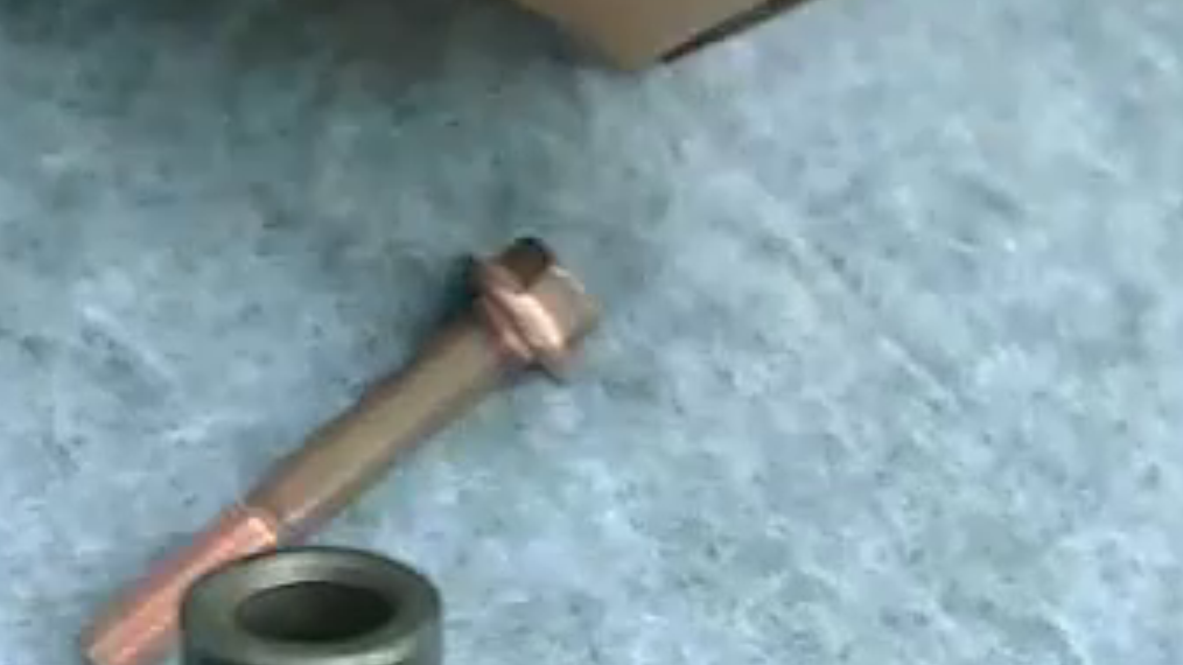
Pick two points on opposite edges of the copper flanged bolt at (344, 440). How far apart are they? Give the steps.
Real size ≈ 7.4 cm
Endpoints: (84, 631), (570, 276)
Size in pixels = √((570 − 84)² + (631 − 276)²) = 602 px
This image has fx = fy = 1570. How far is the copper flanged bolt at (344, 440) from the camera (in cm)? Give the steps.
Distance from the camera = focal length × real size / size in pixels = 1570 × 7.4 / 602 = 19.3 cm
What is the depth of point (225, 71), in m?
0.201
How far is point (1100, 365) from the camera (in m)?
0.210
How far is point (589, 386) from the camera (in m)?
0.205
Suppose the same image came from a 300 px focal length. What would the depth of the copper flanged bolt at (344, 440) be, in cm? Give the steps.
Distance from the camera = focal length × real size / size in pixels = 300 × 7.4 / 602 = 3.7 cm
